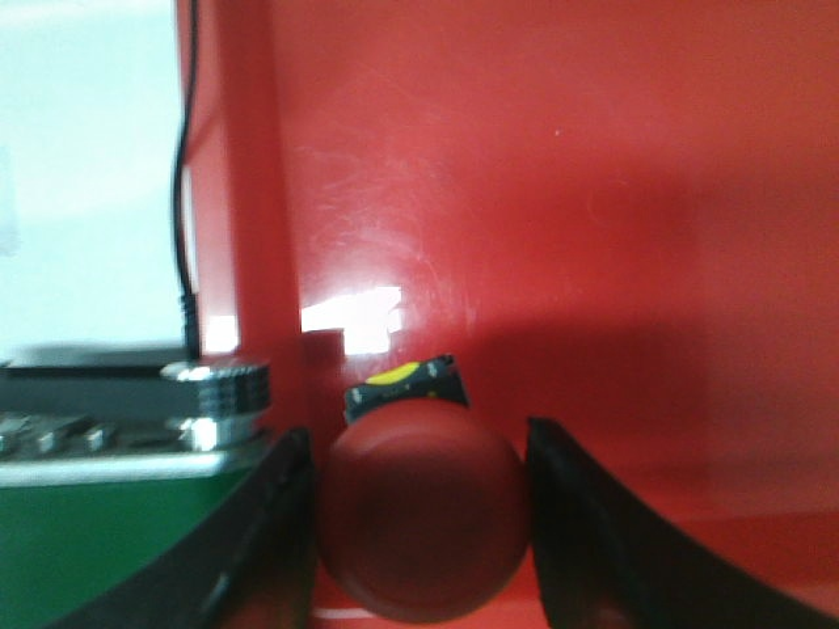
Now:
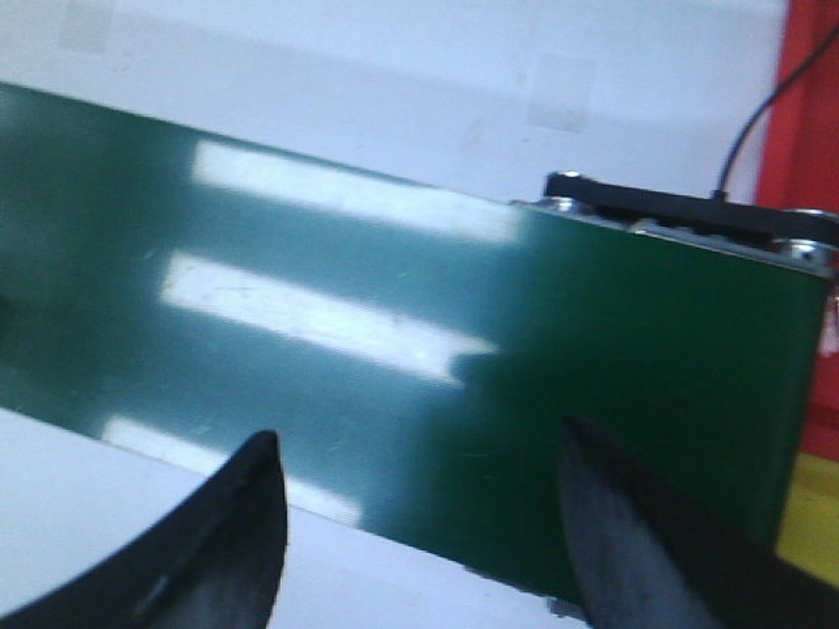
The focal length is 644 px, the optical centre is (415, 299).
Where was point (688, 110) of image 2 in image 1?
[131, 183]
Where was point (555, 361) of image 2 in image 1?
out of view
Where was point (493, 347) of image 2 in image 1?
out of view
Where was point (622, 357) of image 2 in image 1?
out of view
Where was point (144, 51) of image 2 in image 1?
out of view
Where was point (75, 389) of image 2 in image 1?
out of view
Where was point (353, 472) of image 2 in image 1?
out of view
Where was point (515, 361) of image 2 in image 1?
out of view
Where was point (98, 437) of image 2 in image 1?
out of view
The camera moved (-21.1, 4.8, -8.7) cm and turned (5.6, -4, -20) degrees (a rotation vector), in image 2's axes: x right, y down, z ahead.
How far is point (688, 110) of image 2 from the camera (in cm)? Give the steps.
In image 1: (131, 183)
Lens distortion: small
Without the rotation = (131, 183) rotated by (-5.6, 4, 20) degrees = (230, 170)
Parallax in x = 230 - 688 = -458 px
Pixels from centre = 230 - 415 = -185 px
Depth = (focal length * move right - pixels from centre * move ahead) / parallax = (644 * (-21.1) - (-185) * (-8.7)) / (-458) = (-13588.4 - 1609.5) / (-458) = -15197.9 / (-458) = 33.2 cm
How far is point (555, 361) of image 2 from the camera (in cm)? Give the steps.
In image 1: out of view, so can't triangulate
Depth: about 26.1 cm
